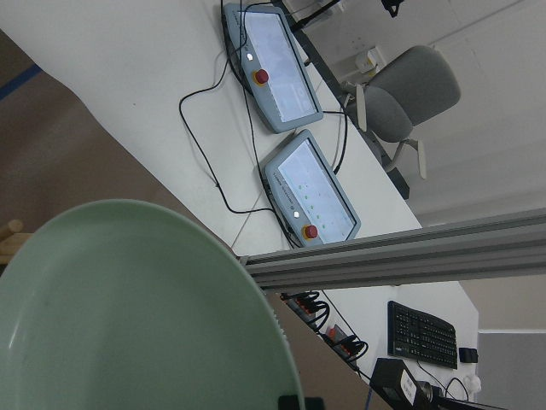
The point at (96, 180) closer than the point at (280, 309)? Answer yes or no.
yes
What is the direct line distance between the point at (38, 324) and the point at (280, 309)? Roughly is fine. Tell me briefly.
approx 19 inches
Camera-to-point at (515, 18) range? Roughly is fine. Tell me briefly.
Its depth is about 75 inches.
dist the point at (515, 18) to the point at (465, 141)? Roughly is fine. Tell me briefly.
Approximately 30 inches.
